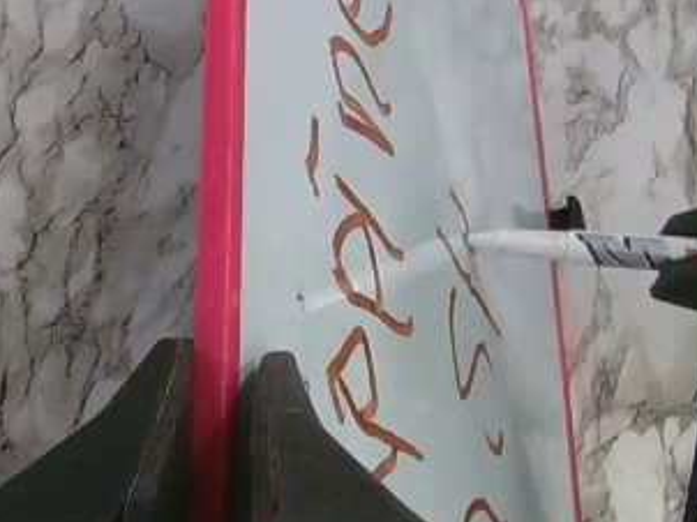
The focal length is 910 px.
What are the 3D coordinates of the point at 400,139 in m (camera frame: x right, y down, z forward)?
(0.013, -0.031, 0.235)

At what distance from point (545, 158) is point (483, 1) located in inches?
4.67

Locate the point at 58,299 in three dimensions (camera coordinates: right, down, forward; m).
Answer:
(-0.103, 0.014, 0.312)

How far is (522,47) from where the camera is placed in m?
0.439

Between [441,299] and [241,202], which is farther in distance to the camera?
[441,299]

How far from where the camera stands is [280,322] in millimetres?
156

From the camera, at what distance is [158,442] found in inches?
3.92

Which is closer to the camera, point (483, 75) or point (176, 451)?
point (176, 451)

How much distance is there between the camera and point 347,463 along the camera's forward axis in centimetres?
9.6

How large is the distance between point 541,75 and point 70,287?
0.285 metres

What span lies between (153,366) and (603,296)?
364mm

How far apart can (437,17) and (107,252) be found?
0.469 ft

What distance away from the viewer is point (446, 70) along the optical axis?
0.295m

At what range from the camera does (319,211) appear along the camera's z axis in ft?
0.588

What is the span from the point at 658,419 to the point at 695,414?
28 mm

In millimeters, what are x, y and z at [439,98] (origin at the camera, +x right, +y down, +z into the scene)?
(27, -50, 280)

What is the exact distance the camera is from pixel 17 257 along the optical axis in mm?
308

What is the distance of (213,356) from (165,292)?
0.674ft

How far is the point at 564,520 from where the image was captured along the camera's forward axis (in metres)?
0.348

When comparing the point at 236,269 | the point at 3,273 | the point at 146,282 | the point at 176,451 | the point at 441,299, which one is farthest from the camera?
the point at 146,282

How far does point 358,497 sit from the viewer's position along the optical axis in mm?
86

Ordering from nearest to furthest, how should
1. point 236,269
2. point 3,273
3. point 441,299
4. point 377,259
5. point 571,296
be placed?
point 236,269 < point 377,259 < point 441,299 < point 3,273 < point 571,296

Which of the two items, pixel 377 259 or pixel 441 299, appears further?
pixel 441 299
